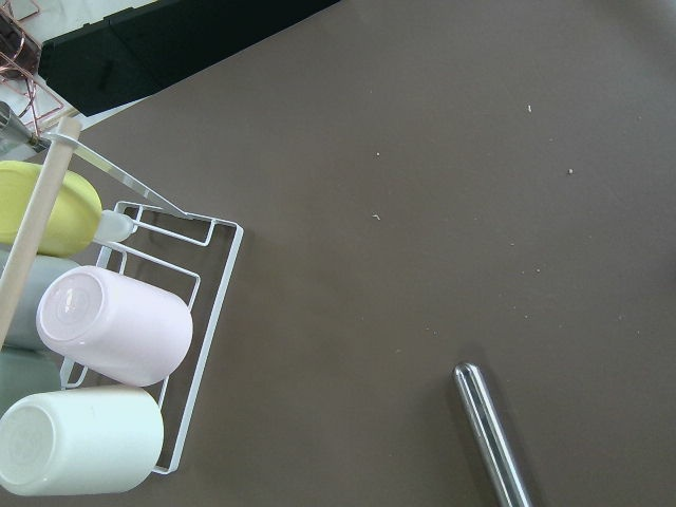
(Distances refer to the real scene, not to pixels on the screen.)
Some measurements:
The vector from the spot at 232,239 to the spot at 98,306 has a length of 18.4 cm.
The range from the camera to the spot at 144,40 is 52.1 cm.
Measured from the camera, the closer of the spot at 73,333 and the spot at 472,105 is the spot at 73,333.
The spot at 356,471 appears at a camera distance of 40.7 cm.
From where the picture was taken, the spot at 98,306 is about 30.0 cm away.
